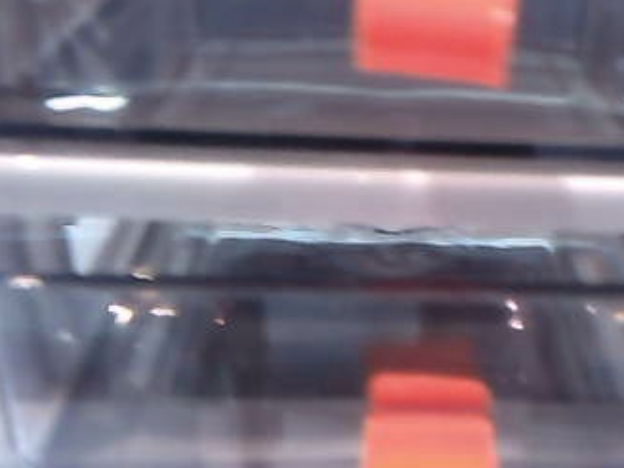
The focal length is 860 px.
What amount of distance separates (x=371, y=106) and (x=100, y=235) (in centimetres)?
4.0

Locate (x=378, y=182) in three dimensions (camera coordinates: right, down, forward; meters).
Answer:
(0.008, -0.006, 0.103)

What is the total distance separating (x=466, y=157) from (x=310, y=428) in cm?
4.6

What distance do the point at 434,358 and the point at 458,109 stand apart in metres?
0.04

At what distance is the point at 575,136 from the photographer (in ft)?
0.34

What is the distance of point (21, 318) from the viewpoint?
0.13 m

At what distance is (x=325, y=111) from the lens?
0.11 meters

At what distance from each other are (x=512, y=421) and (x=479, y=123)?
46 mm

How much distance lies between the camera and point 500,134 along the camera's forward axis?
0.10m

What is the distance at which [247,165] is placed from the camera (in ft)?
0.34

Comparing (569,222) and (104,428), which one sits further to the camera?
(104,428)

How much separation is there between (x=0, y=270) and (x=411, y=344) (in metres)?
0.06

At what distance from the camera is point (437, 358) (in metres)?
0.12

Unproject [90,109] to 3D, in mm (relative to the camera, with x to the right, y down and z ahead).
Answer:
(-26, -15, 108)

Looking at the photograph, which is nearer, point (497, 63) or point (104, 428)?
point (497, 63)

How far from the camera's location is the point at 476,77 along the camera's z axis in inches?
3.47

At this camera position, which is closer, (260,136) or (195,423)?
(260,136)

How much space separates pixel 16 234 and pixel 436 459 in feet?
0.20

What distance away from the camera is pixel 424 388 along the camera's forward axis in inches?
4.41

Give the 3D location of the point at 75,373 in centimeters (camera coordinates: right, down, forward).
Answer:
(-3.3, 2.0, 13.0)

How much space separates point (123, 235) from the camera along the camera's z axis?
0.12 m
